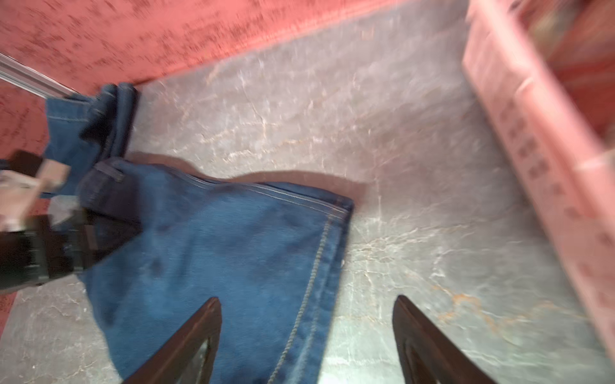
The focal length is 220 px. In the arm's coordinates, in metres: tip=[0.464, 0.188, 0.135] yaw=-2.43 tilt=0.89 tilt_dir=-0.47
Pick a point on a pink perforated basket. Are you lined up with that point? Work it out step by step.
Pink perforated basket: at (552, 143)
Going straight down, the gripper lands at: (356, 286)
Error right in the picture ≈ 0.122 m
Error up in the picture ≈ 0.072 m
Picture right, in the arm's axes = (cos(yaw), sin(yaw)) = (cos(-2.43), sin(-2.43)) = (-0.757, -0.653)
Picture up, in the arm's axes = (-sin(yaw), cos(yaw)) = (0.653, -0.757)
Move = error right × picture right + error up × picture up = 0.122 × (-0.757, -0.653) + 0.072 × (0.653, -0.757) = (-0.045, -0.134) m
New position = tip + move = (0.464, 0.188) + (-0.045, -0.134) = (0.419, 0.054) m
Distance to move = √((-0.045)² + (-0.134)²) = 0.141 m
Lined up (within 0.02 m)? 0.141 ≥ 0.02, so no
